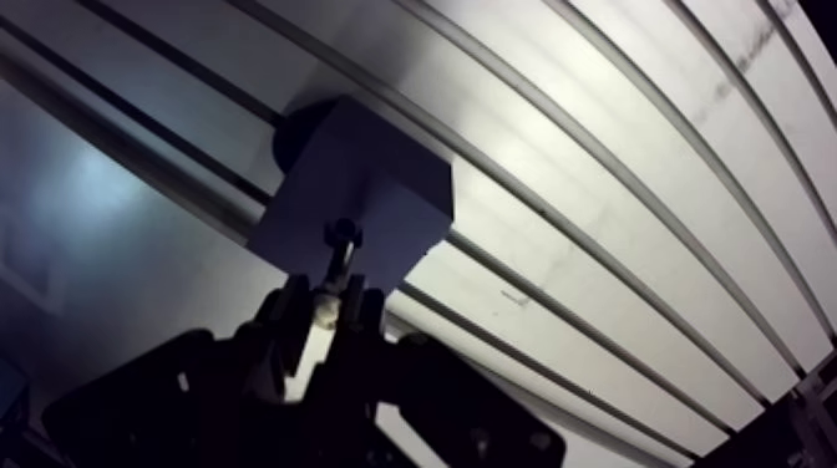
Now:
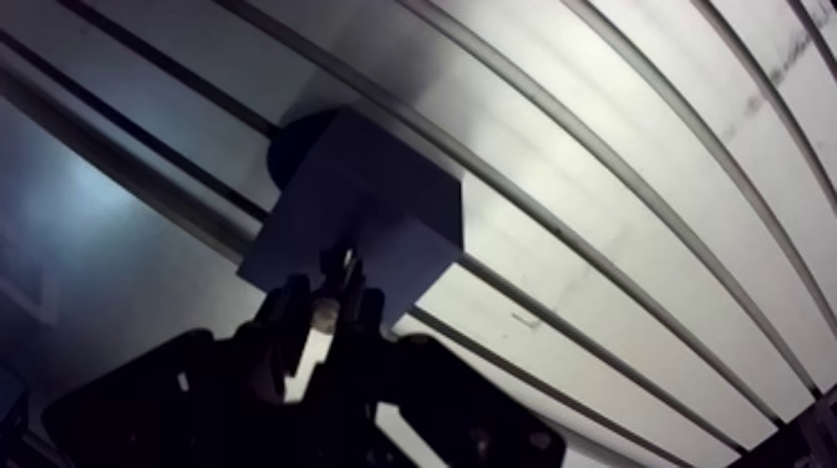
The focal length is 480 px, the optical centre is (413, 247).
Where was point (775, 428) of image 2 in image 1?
[762, 409]
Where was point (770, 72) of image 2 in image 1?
[736, 60]
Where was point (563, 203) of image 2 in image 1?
[546, 184]
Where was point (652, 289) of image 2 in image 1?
[633, 267]
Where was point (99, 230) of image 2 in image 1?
[108, 218]
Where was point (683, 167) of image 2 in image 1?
[657, 149]
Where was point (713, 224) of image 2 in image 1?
[689, 204]
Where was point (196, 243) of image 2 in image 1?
[203, 227]
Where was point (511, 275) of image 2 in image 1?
[500, 254]
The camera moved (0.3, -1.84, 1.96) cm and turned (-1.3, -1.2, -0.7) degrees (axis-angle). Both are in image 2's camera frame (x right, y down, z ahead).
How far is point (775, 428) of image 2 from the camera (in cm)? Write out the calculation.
Same point in image 1: (762, 409)
Lens distortion: too large to triangulate
Depth by eye ≈ 35.4 cm
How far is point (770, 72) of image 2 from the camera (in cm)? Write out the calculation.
Same point in image 1: (736, 60)
Lens distortion: too large to triangulate
Depth by eye ≈ 19.9 cm
